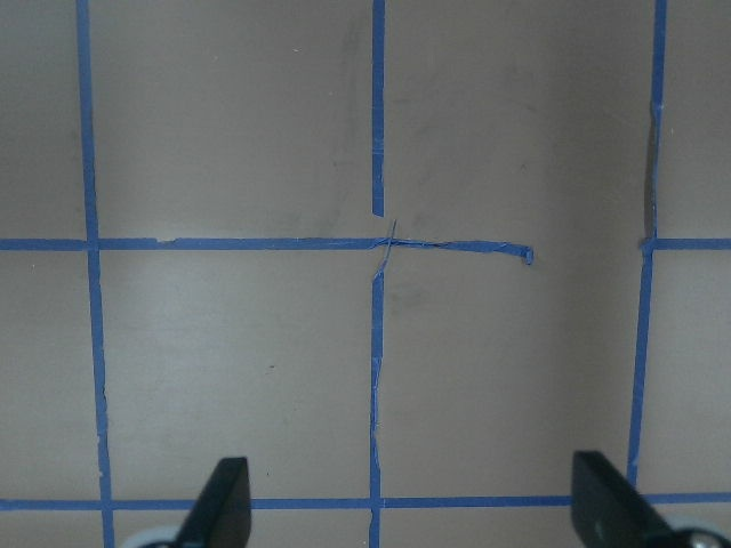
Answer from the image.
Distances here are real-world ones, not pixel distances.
Input: What's the length of the vector from the spot at pixel x=441, y=61 to the spot at pixel x=122, y=281?
Output: ~32.9 centimeters
Input: What's the z-distance of the spot at pixel x=66, y=50 from the camera?
Output: ~43.3 centimeters
Input: I want to know how far the spot at pixel x=122, y=281 is from the camera.
Output: ~45.6 centimeters
Input: Taking depth into account, what's the distance between the spot at pixel x=90, y=164 and the spot at pixel x=66, y=50?
Output: ~9.4 centimeters
Input: Need depth of the spot at pixel x=441, y=61 from the camera.
Output: ~44.1 centimeters
Input: How far does the spot at pixel x=90, y=164 lie from the point of view of this shot?
Output: ~44.4 centimeters
